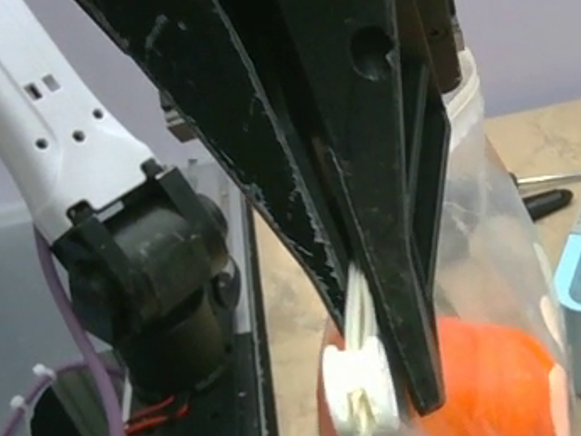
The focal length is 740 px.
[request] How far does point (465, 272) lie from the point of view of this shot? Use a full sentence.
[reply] In this image, the depth of point (465, 272) is roughly 184 millimetres.
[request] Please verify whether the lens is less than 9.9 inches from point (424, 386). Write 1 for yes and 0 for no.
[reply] 1
